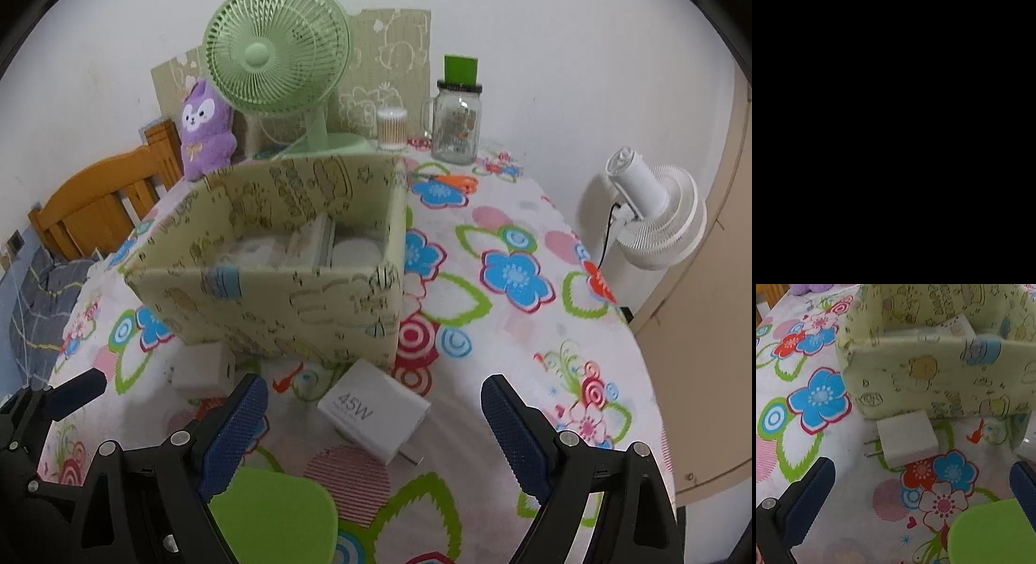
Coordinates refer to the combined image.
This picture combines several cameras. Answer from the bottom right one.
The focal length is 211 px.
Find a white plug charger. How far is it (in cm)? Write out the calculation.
Pixel: (907, 438)
Edges: (881, 445), (934, 432)
Apparent span = sqrt((934 - 881)**2 + (445 - 432)**2) = 55 px
Real span ~ 4.5 cm
Depth = focal length * real span / apparent span = 211 * 4.5 / 55 = 17.3 cm
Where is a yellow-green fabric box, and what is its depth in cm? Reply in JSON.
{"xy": [953, 379], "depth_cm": 15.6}
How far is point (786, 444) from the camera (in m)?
0.187
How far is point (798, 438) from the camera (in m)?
0.192
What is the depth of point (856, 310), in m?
0.167
